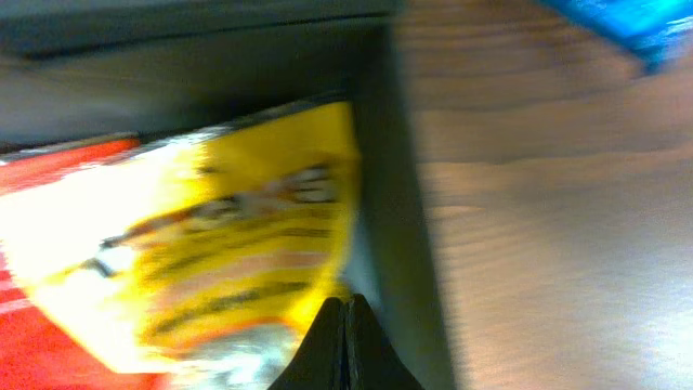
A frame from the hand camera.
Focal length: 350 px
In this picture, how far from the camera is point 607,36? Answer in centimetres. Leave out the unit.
16.1
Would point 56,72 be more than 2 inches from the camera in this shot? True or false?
true
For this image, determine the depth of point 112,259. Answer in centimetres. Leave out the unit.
11.1
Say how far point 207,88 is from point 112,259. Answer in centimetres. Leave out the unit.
6.3
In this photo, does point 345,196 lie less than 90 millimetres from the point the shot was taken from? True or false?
false
